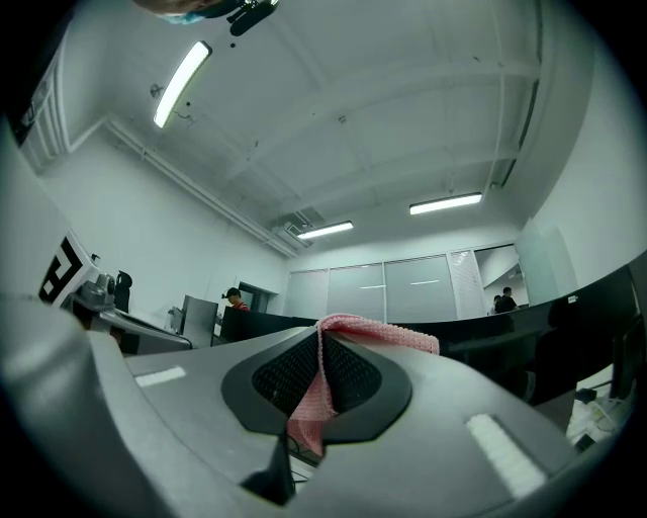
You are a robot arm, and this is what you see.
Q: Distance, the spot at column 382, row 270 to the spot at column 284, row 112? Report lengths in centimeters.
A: Roughly 299.8 cm in a straight line.
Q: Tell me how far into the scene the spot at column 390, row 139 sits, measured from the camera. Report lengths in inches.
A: Approximately 74.2 in.
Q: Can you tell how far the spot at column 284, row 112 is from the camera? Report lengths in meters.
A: The camera is 1.571 m from the spot at column 284, row 112.
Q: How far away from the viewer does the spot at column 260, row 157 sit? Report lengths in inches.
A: The depth is 80.1 in.
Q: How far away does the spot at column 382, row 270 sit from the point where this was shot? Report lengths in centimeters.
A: 276.8 cm or so.
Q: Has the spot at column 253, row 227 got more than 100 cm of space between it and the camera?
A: yes
